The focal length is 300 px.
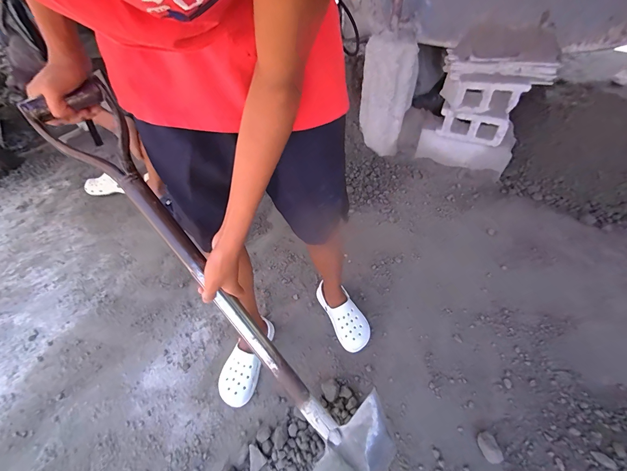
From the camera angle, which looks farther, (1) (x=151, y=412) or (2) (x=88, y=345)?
(2) (x=88, y=345)

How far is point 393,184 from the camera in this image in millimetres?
1429

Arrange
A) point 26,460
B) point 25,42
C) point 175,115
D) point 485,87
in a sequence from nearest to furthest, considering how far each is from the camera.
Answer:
point 175,115
point 26,460
point 25,42
point 485,87

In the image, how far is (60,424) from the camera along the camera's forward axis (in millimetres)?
804

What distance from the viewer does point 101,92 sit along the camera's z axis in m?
0.47

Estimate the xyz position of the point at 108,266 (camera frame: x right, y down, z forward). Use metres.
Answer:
(-0.793, 0.121, 1.152)

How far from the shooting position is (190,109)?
0.40 meters

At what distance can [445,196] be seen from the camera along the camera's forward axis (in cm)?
135.5

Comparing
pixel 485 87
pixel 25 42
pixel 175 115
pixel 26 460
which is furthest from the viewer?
pixel 485 87

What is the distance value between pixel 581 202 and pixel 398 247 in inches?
32.97

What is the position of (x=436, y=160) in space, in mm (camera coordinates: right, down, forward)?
(611, -369, 1477)

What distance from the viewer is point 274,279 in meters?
1.09

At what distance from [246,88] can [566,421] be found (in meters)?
1.06

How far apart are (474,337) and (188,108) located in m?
0.98

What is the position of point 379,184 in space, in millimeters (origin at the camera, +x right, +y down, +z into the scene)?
(312, -242, 1414)

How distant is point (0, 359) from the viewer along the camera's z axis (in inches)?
36.15

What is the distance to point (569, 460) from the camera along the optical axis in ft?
2.34

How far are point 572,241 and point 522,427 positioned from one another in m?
0.77

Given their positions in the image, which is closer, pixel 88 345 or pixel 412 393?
pixel 412 393

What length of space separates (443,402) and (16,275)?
1545 mm

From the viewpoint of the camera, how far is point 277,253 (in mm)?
1173

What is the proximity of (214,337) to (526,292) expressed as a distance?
1.05 metres

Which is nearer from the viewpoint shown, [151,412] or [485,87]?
[151,412]
